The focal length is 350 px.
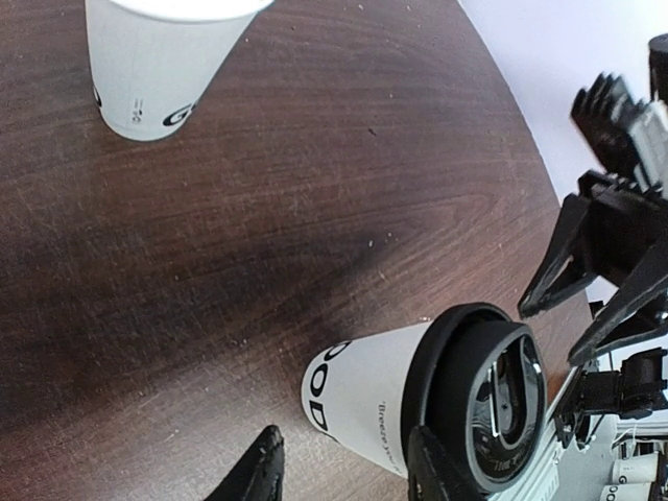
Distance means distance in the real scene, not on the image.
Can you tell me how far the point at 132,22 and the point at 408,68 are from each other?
0.33 meters

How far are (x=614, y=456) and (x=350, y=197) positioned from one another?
2.609 feet

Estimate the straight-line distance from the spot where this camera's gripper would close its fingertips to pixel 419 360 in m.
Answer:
0.04

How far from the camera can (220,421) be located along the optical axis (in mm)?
172

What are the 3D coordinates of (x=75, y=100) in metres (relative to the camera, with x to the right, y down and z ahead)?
(-0.164, -0.098, 0.157)

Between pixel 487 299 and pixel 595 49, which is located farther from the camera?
pixel 595 49

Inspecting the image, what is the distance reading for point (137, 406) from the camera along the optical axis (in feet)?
0.49

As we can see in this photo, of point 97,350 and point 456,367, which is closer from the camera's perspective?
point 456,367

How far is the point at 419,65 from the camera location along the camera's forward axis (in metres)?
0.36

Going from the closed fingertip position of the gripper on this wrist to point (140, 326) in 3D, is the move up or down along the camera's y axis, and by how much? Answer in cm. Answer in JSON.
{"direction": "up", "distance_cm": 1.9}

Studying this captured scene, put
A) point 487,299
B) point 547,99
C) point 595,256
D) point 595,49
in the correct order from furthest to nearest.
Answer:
point 547,99
point 595,49
point 487,299
point 595,256

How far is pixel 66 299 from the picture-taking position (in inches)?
5.52

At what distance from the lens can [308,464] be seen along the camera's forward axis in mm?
192

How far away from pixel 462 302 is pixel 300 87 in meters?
0.23

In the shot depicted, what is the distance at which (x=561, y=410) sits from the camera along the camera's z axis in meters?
0.37

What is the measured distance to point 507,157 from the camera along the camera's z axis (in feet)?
1.43

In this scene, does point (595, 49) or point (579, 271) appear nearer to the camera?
point (579, 271)

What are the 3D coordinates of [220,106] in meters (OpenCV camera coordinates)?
(-0.083, -0.104, 0.213)

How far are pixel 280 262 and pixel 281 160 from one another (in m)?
0.07

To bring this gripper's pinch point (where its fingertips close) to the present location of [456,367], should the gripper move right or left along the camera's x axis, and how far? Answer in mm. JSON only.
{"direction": "right", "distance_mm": 37}

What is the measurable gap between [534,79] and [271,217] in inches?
23.66

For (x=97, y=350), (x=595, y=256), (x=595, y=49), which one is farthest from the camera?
(x=595, y=49)

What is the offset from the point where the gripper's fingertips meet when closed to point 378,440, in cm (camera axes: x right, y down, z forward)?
(1.3, 1.8, 3.2)

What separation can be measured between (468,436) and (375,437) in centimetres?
4.1

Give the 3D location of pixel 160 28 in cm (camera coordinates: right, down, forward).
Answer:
(-6.5, -8.2, 9.4)

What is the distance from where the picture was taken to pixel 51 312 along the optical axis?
13.4 cm

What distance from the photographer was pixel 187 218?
0.615 feet
